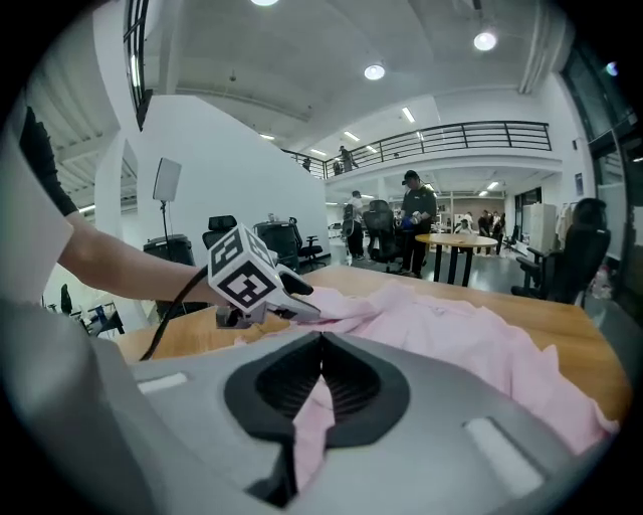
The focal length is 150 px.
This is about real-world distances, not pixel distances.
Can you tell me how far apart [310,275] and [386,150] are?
5.352 metres

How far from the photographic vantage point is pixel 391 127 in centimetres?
518.3

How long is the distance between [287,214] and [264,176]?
2.978 feet

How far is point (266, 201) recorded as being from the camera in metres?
2.722

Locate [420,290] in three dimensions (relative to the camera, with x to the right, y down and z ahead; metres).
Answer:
(0.299, 0.100, 0.412)

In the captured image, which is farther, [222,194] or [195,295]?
[222,194]

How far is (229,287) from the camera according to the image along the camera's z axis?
155 millimetres

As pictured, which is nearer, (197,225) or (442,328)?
(442,328)

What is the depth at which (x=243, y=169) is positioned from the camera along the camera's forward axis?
7.651ft

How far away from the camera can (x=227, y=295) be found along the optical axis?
0.157 meters

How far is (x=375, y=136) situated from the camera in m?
6.023

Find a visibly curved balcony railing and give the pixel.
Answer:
(483, 132)

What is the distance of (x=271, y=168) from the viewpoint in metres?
2.763

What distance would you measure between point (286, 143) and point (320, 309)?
365.16 inches

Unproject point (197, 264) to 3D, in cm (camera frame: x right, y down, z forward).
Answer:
(-190.5, 10.0, 191.5)

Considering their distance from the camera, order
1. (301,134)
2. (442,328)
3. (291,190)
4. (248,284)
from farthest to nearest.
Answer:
(301,134)
(291,190)
(442,328)
(248,284)

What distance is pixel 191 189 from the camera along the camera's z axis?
1752 mm

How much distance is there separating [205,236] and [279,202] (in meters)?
1.794
